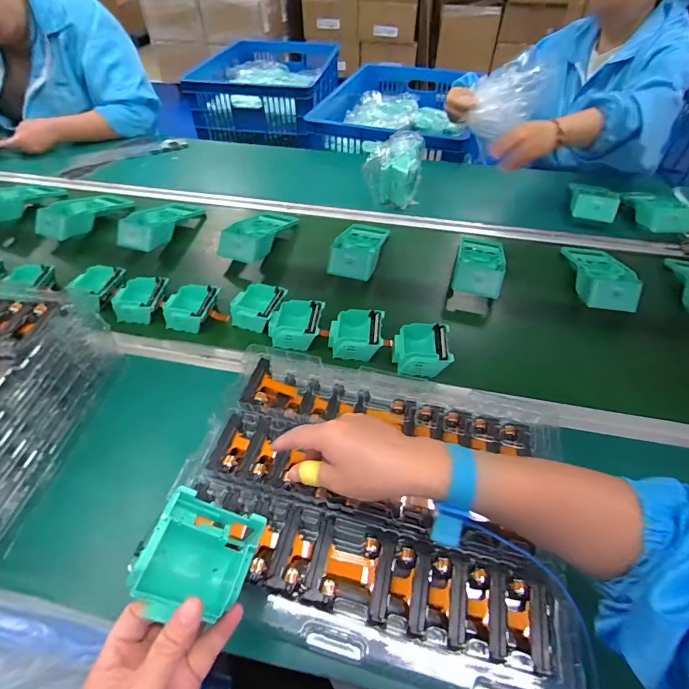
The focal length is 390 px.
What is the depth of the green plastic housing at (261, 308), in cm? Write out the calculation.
Opposite edges: (268, 285), (241, 329)
Physical span ≈ 8.5 cm
Apparent span = √((268 - 241)² + (329 - 285)²) = 52 px
Distance from the camera = focal length × physical span / apparent span = 390 × 8.5 / 52 = 63.8 cm
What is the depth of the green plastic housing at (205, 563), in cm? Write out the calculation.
Opposite edges: (196, 491), (147, 619)
Physical span ≈ 9.7 cm
Apparent span = √((196 - 147)² + (619 - 491)²) = 137 px
Distance from the camera = focal length × physical span / apparent span = 390 × 9.7 / 137 = 27.6 cm
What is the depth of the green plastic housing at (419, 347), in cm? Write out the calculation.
Opposite edges: (391, 356), (453, 356)
Physical span ≈ 9.2 cm
Apparent span = 453 - 391 = 62 px
Distance from the camera = focal length × physical span / apparent span = 390 × 9.2 / 62 = 57.9 cm
